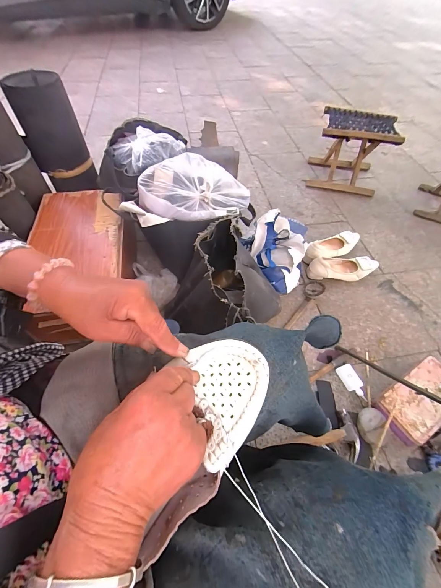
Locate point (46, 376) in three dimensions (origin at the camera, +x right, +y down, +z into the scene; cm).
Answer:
(-18.9, 8.9, 27.7)

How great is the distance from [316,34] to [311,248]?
6.731ft

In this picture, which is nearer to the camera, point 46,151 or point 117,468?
point 117,468

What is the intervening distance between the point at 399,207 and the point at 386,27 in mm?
1614

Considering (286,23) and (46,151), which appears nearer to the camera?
(46,151)

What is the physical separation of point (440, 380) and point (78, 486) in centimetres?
79.0

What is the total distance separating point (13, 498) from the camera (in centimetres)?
17.7

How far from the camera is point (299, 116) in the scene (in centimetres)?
145.2

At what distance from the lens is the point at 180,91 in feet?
5.490

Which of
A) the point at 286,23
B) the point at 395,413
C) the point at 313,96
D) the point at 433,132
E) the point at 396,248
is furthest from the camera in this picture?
the point at 286,23

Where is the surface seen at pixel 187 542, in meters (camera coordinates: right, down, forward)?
(-0.028, 0.206, 0.212)

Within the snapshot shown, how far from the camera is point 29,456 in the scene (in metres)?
0.206

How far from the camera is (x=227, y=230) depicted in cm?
68.9

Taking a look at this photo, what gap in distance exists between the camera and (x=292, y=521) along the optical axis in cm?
19.9

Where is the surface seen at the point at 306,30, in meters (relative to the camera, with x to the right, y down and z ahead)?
(0.643, -1.970, 1.906)

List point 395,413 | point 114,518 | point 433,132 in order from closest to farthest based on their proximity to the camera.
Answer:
point 114,518 < point 395,413 < point 433,132

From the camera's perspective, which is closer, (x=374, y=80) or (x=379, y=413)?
(x=379, y=413)

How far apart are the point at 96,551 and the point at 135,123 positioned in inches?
37.85

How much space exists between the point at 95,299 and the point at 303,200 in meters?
1.024

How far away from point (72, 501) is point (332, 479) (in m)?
0.206

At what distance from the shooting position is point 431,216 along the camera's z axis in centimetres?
100.1

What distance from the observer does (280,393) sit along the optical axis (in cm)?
25.6

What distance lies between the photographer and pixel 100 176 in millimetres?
921
